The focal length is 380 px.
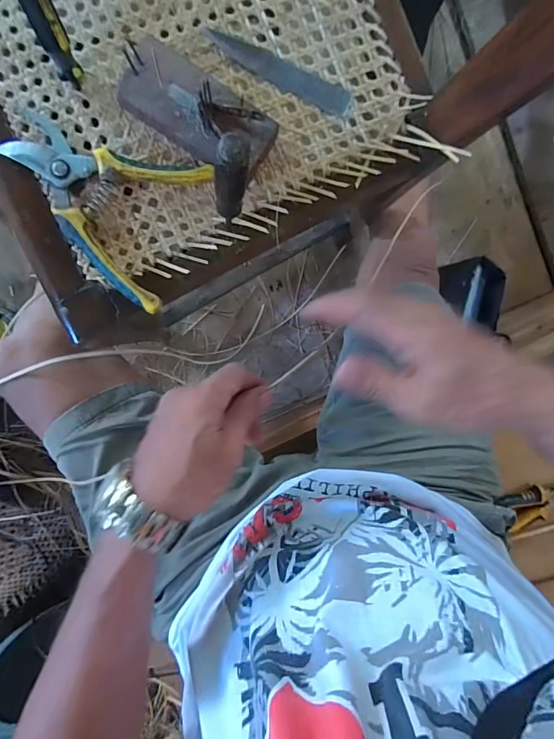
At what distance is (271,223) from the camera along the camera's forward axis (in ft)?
1.18

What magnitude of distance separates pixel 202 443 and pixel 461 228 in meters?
0.78

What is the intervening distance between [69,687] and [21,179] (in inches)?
15.43

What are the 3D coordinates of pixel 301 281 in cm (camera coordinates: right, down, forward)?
(5.0, -18.2, 79.6)

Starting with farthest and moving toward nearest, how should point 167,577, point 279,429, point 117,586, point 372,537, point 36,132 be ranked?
point 279,429
point 167,577
point 36,132
point 372,537
point 117,586

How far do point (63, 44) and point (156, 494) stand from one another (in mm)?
357

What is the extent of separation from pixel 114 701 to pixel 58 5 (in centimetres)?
54.4

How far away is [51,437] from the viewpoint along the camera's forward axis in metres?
0.43

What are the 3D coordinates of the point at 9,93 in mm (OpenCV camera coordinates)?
(-231, -238, 331)

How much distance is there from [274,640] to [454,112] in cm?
41.5

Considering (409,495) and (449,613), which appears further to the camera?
(409,495)

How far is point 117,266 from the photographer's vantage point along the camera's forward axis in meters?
0.35

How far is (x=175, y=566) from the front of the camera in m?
0.39

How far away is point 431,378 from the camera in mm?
255

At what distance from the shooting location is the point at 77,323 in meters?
0.36

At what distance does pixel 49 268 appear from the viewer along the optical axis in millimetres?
346

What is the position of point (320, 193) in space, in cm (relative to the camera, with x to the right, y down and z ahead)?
(4.0, -16.4, 35.9)

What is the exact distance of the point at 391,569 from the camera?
0.27 meters

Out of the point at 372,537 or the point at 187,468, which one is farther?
the point at 372,537

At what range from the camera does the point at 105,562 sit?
0.24 m

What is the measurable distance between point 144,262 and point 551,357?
578 mm

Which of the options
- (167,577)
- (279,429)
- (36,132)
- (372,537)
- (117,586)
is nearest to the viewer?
(117,586)

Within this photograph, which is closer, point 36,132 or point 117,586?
point 117,586
